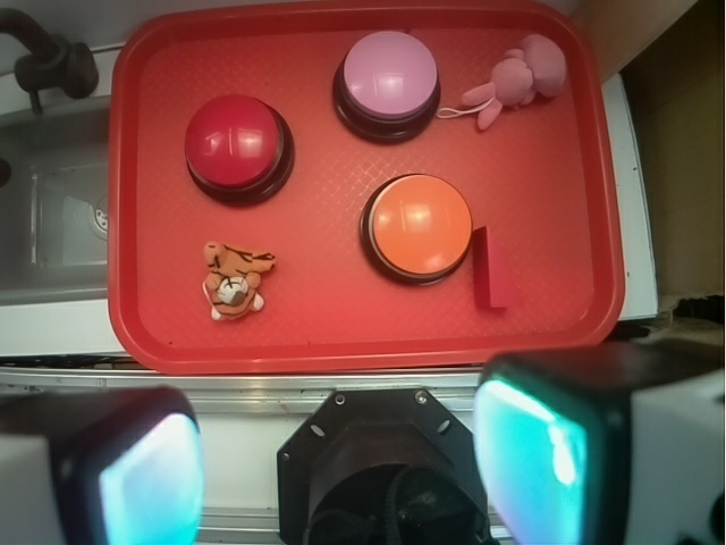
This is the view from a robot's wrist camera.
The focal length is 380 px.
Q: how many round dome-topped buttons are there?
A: three of them
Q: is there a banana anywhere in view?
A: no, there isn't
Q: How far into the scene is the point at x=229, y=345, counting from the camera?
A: approx. 11.4 in
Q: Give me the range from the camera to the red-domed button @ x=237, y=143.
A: approx. 10.4 in
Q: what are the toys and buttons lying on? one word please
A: tray
